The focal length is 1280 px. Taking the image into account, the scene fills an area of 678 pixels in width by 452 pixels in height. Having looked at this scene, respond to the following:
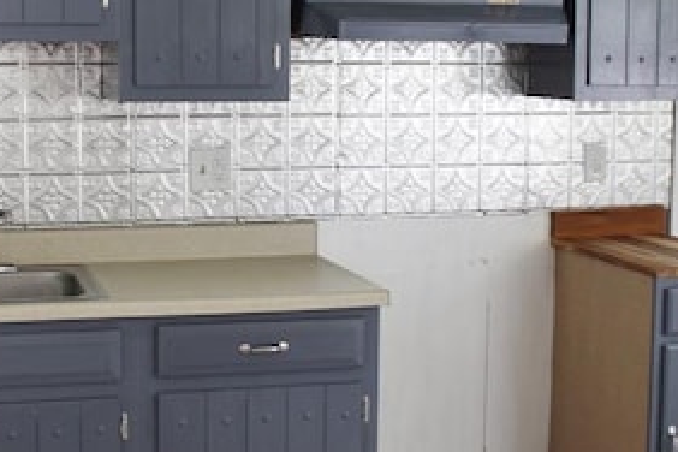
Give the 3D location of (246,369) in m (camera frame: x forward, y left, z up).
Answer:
(3.11, 0.23, -0.35)

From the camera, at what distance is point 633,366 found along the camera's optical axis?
3.59 meters

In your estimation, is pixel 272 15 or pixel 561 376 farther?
pixel 561 376

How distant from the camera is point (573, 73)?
363 cm

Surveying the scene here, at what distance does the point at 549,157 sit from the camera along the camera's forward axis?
3.97m

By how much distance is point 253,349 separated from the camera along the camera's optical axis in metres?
3.10

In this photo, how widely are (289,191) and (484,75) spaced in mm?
693

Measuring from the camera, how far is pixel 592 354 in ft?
12.5

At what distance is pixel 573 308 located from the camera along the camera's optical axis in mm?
3905

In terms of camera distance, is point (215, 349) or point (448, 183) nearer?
point (215, 349)

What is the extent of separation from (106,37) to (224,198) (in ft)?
2.15

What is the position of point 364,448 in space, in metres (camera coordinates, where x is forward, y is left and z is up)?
(3.23, -0.06, -0.55)

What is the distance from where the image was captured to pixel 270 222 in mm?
3683

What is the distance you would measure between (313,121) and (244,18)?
0.51m

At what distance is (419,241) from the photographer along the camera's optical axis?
152 inches

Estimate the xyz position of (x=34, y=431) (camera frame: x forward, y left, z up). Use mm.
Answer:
(2970, 712, -482)

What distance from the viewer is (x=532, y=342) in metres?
4.02

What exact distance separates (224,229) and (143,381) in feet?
2.30

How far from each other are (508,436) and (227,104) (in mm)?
1357

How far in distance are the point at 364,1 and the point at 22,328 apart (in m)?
1.24
